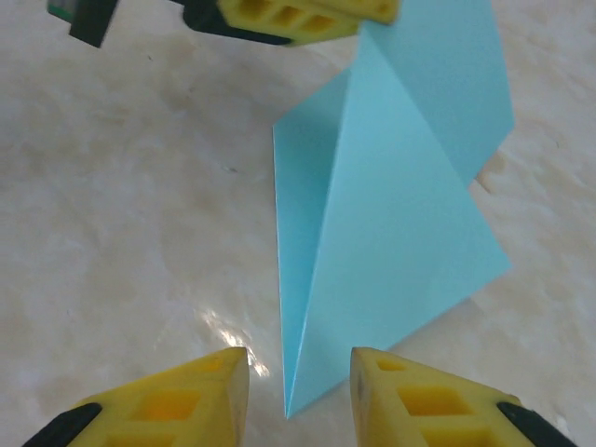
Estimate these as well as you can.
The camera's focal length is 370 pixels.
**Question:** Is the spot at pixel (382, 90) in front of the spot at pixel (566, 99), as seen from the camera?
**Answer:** Yes.

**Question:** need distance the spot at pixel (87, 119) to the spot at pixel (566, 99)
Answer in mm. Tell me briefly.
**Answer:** I'd say 276mm.

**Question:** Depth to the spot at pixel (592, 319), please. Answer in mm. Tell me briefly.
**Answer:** Somewhere near 161mm.

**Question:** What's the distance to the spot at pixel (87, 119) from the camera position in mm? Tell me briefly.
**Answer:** Close to 190mm.

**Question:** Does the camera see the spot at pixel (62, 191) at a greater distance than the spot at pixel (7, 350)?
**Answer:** Yes.

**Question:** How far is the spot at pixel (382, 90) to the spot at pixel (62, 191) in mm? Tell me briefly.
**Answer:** Roughly 149mm.

